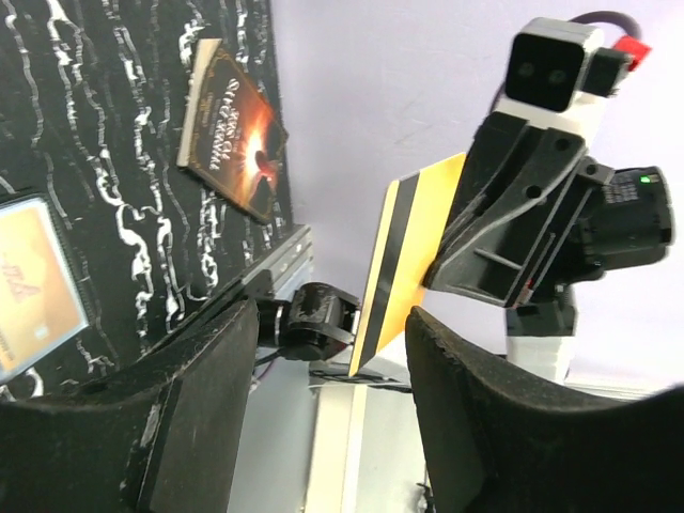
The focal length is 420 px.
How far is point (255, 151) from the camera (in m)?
0.557
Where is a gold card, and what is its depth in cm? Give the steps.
Pixel: (41, 307)
Edge pixels: (43, 202), (43, 355)
Span in pixels = 355 − 202 = 153 px
Physical span ≈ 9.8 cm
Depth = focal length × physical span / span in pixels = 420 × 9.8 / 153 = 26.9 cm
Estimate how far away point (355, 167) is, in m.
0.718
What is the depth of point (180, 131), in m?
0.416
